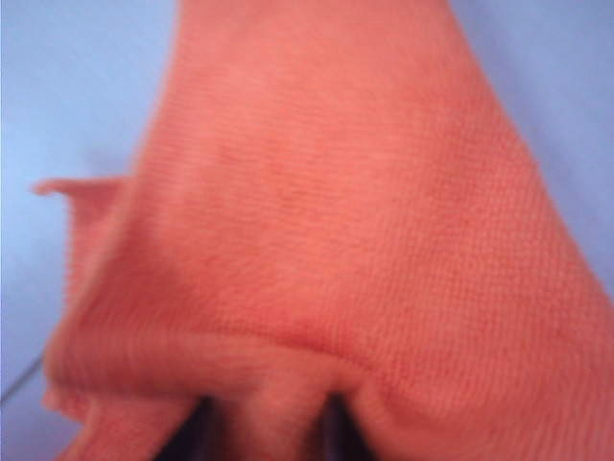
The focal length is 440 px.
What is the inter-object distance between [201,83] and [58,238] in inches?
2.65

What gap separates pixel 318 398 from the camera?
0.291 ft

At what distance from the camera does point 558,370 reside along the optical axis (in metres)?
0.100

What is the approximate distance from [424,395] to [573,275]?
0.047 m

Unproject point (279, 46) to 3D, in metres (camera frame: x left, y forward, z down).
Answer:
(0.009, 0.120, -0.050)

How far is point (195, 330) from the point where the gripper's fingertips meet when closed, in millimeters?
24

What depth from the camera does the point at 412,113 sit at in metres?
0.113

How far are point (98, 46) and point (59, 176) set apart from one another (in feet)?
0.139

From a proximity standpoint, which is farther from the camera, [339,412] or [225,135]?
[225,135]

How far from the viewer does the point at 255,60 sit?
0.121 metres

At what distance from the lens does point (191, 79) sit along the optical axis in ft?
0.411

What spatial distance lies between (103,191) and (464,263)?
0.334ft

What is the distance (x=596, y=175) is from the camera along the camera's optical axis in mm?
116

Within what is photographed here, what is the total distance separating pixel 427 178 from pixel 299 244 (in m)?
0.036

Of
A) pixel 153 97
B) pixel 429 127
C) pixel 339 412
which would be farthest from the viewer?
pixel 153 97

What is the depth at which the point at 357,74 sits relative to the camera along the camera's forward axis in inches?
4.54

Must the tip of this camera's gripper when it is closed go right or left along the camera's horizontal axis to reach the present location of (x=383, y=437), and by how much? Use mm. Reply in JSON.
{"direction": "right", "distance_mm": 23}

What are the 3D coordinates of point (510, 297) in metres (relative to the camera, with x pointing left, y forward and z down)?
(-0.047, 0.104, 0.016)

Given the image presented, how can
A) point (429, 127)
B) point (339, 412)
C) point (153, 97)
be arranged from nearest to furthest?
point (339, 412), point (429, 127), point (153, 97)

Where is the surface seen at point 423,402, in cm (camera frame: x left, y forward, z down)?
(-2.4, 9.6, 3.8)

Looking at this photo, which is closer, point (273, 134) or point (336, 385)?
point (336, 385)

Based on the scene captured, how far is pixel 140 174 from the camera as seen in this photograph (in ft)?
0.397

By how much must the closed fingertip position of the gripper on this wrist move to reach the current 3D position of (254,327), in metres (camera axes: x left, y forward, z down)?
(0.004, 0.005, -0.014)

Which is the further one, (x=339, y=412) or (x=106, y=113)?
(x=106, y=113)

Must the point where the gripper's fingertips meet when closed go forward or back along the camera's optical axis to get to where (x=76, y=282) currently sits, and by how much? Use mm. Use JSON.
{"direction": "forward", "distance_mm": 30}

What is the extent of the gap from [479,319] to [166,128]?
0.096 meters

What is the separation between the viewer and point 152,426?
0.338 feet
